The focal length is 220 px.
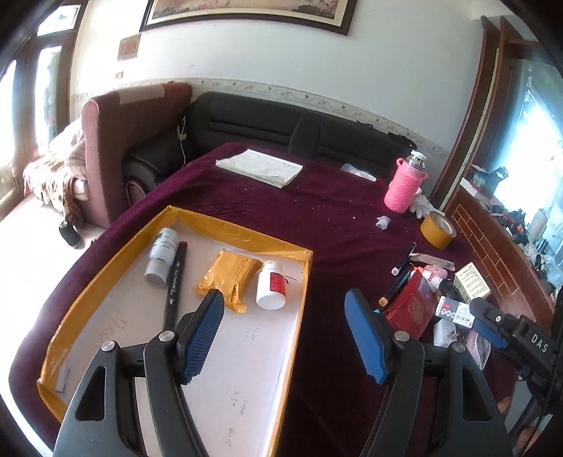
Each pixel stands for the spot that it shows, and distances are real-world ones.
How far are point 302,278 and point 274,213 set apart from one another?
17.8 cm

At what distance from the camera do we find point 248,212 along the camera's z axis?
39.1cm

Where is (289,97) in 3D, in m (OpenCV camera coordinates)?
(0.052, -1.050, 1.370)

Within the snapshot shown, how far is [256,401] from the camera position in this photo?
15.9 cm

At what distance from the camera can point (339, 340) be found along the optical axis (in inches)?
9.19

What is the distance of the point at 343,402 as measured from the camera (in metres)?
0.172

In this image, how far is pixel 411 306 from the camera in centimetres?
25.1

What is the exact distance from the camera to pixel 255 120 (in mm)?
1303

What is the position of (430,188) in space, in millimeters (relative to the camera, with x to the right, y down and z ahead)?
(1342, -444, 1584)

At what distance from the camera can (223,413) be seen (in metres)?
0.143

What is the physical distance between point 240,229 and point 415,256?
341 millimetres

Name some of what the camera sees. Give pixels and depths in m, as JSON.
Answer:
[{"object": "yellow-rimmed tray", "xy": [106, 281], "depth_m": 0.181}]

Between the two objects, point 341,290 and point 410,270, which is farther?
point 410,270

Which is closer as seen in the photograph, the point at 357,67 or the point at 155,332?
the point at 155,332

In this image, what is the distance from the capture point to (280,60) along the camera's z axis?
3.908ft

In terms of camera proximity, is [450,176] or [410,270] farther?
[450,176]

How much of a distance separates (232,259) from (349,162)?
4.372 feet

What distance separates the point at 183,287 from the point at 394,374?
238 millimetres
